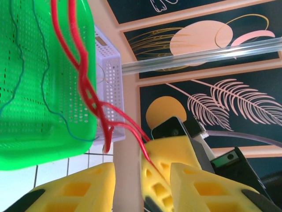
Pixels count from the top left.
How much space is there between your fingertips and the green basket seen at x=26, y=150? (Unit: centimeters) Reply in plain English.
The green basket seen at x=26, y=150 lies roughly 23.1 centimetres from the fingertips.
